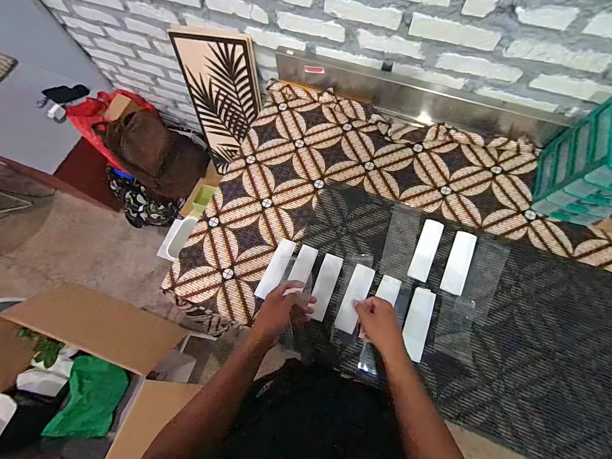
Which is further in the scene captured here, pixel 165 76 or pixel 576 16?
pixel 165 76

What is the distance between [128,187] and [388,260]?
148.9cm

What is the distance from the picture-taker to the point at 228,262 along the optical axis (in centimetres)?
69.2

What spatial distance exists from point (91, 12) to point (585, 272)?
1822 mm

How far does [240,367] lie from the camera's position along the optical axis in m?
0.47

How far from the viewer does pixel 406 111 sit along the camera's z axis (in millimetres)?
854

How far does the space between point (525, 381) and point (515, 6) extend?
766 millimetres

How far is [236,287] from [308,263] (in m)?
0.18

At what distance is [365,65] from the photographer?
0.78 m

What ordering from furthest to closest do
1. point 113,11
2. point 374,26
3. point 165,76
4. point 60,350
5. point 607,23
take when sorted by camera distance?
point 165,76 → point 113,11 → point 60,350 → point 374,26 → point 607,23

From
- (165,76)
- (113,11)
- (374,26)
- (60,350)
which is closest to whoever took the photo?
(374,26)

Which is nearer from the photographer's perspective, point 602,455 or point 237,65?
point 602,455

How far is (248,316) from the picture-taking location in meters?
0.65

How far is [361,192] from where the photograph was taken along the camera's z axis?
75.2 cm

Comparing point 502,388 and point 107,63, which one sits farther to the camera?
point 107,63

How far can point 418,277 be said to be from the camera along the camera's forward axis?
0.65 m

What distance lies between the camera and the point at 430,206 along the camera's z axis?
0.72 m

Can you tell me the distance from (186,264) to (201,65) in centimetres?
74.2

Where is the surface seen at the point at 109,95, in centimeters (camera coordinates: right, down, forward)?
(-104.3, -70.9, 145.2)

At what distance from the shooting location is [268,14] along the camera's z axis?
765mm

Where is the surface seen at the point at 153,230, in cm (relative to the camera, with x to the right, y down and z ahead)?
(-93.5, 0.6, 168.6)

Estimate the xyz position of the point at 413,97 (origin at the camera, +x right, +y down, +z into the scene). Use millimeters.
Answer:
(322, -394, 820)

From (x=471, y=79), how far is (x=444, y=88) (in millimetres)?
68
